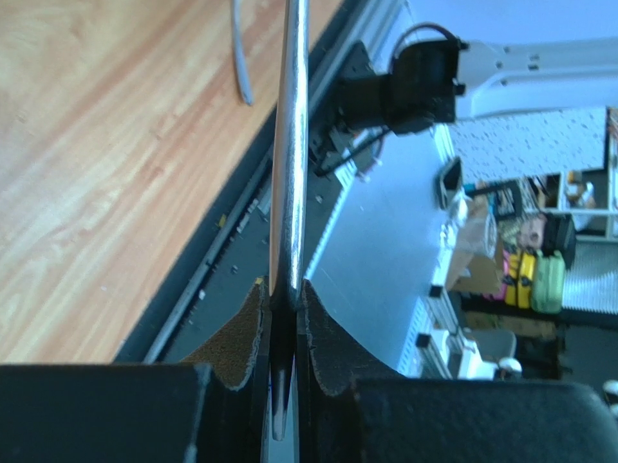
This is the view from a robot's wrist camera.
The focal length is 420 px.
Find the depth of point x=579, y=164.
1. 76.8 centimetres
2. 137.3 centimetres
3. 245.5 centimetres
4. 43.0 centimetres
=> 3
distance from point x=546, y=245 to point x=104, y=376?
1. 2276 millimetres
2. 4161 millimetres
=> 2
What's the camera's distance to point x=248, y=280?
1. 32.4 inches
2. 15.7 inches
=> 2
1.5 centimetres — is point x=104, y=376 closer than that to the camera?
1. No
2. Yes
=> 1
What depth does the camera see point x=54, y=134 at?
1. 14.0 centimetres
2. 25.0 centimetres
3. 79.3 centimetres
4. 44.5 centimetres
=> 2
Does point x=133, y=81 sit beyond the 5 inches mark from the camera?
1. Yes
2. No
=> 1
